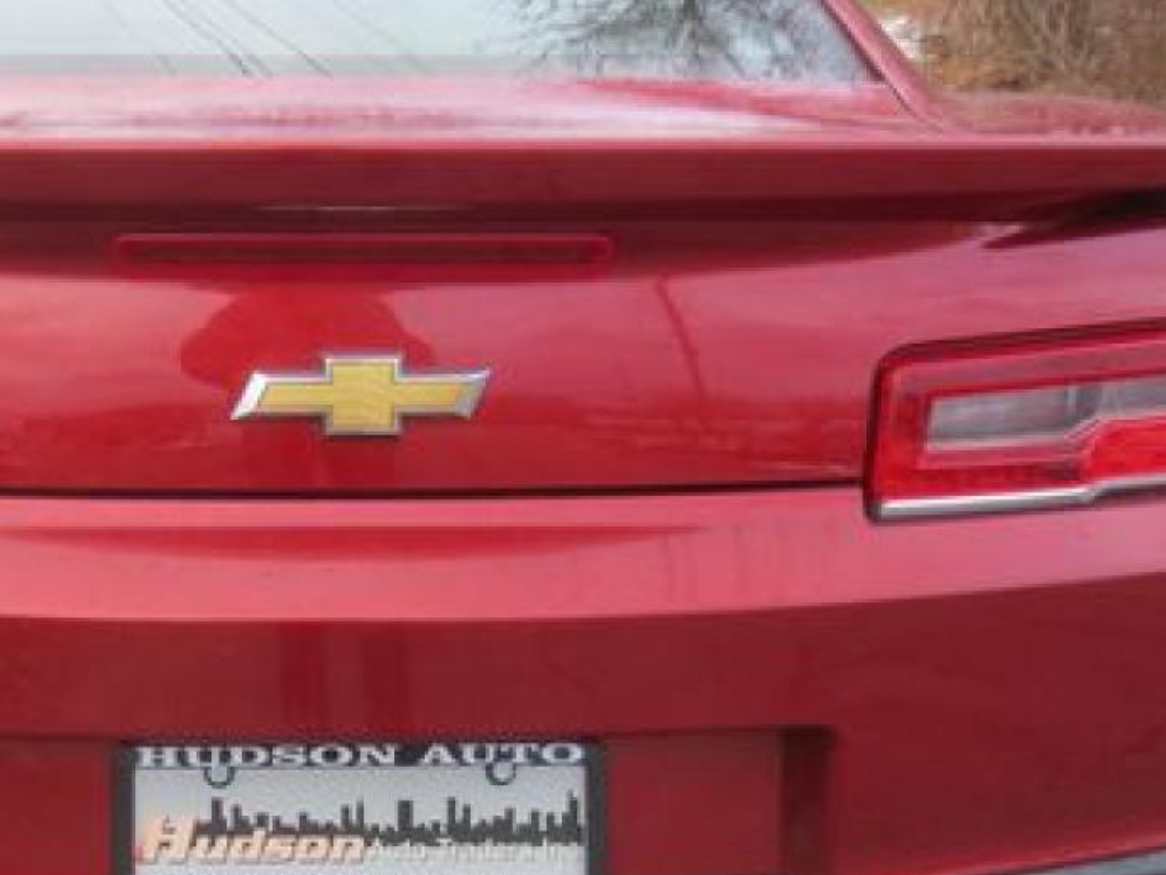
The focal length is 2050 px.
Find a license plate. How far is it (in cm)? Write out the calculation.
Location: (361, 869)
Edges: (132, 874), (589, 869)
Size in the image = √((589 − 132)² + (874 − 869)²) = 457 px
Real size ≈ 35.2 cm
Depth = focal length × real size / size in the image = 2050 × 35.2 / 457 = 157.9 cm
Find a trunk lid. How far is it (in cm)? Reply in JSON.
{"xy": [339, 258], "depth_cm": 154.5}
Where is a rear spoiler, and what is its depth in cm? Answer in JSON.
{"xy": [337, 171], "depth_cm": 150.9}
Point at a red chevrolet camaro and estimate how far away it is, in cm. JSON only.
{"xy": [327, 547], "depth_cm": 151.5}
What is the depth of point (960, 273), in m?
1.580
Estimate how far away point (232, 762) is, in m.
1.551
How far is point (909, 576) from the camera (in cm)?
153.0
